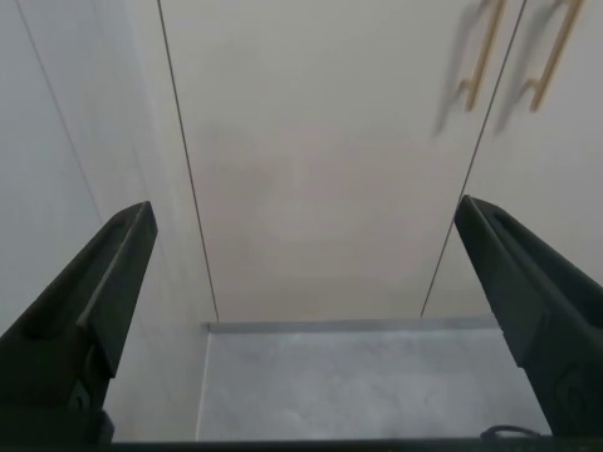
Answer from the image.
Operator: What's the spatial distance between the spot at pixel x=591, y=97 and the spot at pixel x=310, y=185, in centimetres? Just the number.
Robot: 37.0
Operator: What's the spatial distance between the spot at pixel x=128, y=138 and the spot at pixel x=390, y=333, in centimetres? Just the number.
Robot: 69.8
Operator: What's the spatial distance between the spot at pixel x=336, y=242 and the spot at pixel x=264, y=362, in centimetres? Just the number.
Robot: 34.4
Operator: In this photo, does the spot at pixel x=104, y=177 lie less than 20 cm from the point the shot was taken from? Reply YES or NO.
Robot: NO.
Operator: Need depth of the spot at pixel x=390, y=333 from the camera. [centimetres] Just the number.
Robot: 90.3
